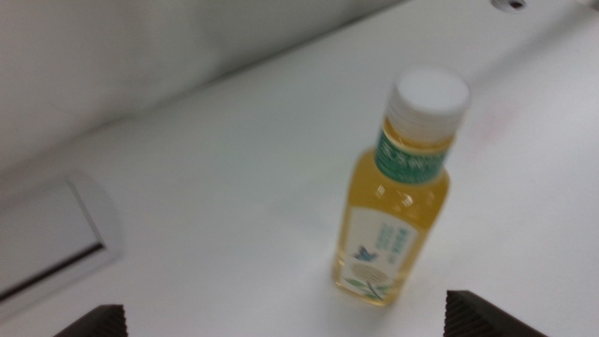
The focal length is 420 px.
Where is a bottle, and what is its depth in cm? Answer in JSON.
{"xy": [400, 179], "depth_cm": 21.4}
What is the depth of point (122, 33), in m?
0.381
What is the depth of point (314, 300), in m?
0.333
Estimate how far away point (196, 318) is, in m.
0.328
